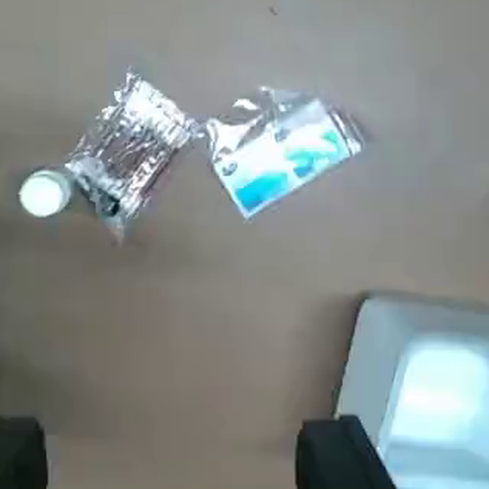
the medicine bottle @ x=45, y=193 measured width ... 1.6 inches
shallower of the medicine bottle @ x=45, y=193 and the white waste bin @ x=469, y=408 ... the medicine bottle
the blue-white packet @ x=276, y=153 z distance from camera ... 19.3 inches
